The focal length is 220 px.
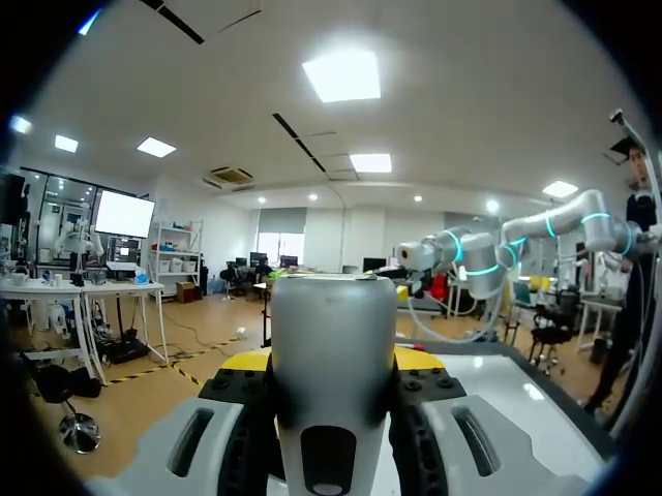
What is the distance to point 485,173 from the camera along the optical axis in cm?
280.1

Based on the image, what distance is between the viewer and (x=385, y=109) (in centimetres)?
188.2

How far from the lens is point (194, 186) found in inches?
160.24

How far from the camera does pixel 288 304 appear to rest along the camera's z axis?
7.5 cm

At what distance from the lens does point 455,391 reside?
58mm

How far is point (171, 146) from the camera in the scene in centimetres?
226.6

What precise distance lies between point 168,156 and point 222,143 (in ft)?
3.945

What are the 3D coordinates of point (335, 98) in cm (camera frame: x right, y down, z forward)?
(-0.5, -149.5, 169.2)

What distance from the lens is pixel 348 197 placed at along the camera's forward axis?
4679 mm

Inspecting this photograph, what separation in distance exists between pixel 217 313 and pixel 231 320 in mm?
440

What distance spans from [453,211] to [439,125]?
3.060 metres

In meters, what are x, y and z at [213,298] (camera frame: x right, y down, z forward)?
(-2.760, 0.956, 4.321)

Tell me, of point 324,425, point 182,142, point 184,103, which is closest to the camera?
point 324,425

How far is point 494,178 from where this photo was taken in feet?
9.454

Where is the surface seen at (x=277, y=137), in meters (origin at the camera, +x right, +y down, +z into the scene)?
(-0.775, -1.565, 2.531)

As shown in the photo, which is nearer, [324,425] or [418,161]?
[324,425]

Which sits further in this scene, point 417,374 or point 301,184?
point 301,184

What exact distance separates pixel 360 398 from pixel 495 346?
0.870 meters

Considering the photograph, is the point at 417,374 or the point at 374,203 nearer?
the point at 417,374

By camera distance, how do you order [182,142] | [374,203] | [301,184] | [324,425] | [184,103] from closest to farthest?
[324,425], [184,103], [182,142], [301,184], [374,203]

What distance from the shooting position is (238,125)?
2.136 meters

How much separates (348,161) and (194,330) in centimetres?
336.2

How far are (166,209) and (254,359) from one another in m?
4.976
